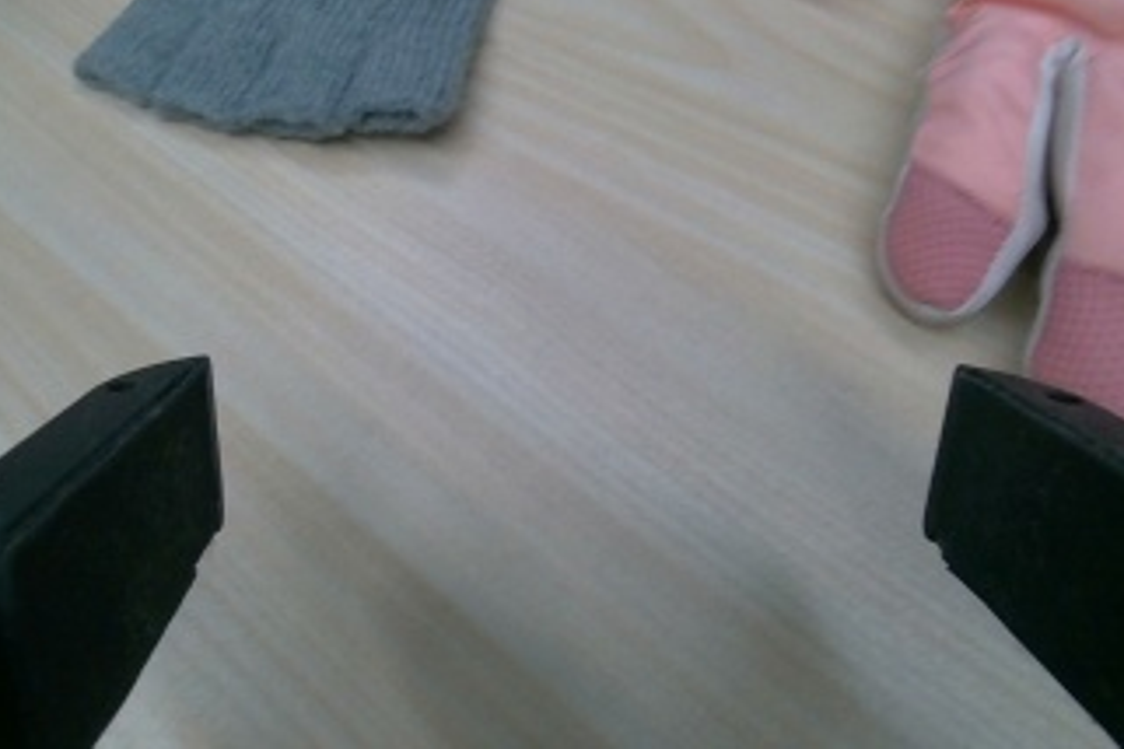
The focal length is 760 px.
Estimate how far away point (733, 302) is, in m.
0.145
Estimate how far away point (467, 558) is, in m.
0.124
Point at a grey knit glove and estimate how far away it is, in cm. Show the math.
Pixel: (316, 5)
Opposite edges: (113, 24), (484, 24)
Apparent span = 484 − 113 = 371 px
True span ≈ 9.0 cm
Depth = focal length × true span ÷ apparent span = 760 × 9.0 ÷ 371 = 18.4 cm
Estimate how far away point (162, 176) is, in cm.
16.7
